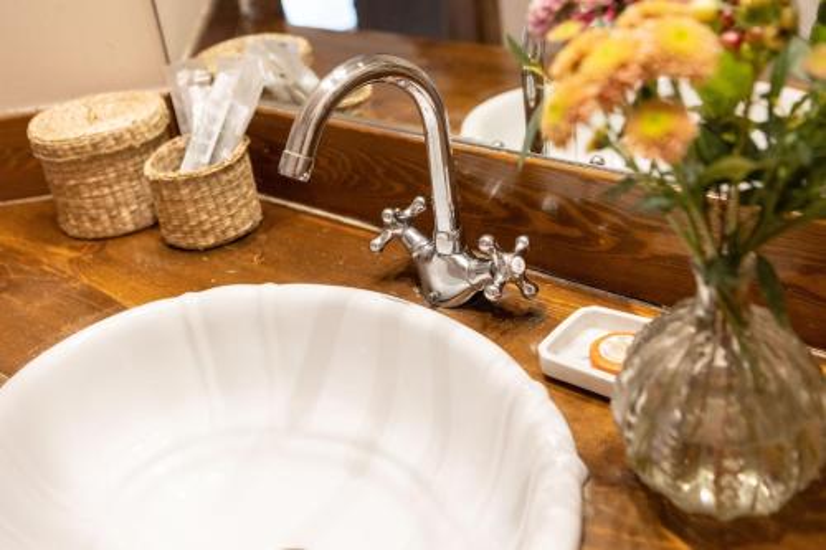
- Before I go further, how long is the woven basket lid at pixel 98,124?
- ~0.123 m
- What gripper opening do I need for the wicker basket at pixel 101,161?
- ~0.097 m
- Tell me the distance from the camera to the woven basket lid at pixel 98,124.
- ~1.146 m
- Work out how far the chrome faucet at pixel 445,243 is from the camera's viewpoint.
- ~0.989 m
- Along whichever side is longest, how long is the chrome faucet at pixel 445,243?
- ~0.202 m
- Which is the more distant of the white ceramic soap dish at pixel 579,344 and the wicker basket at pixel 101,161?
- the wicker basket
